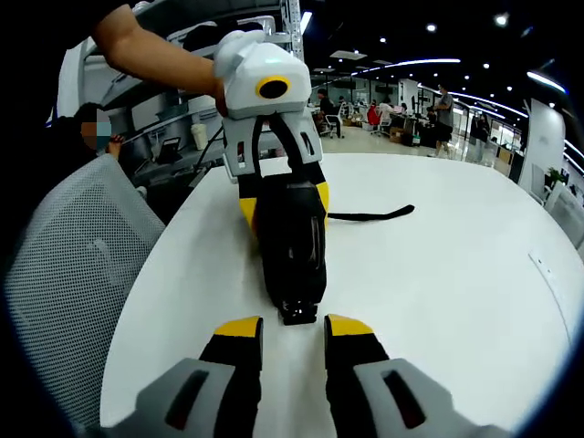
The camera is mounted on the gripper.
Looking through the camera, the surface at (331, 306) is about 144 mm away.
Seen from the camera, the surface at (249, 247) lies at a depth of 206 mm.
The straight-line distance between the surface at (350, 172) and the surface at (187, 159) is 878 mm.
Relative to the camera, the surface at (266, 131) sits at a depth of 1045 mm.
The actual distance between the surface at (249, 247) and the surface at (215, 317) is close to 87 mm.
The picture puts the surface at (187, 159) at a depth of 862 mm.
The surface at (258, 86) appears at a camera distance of 123 mm.
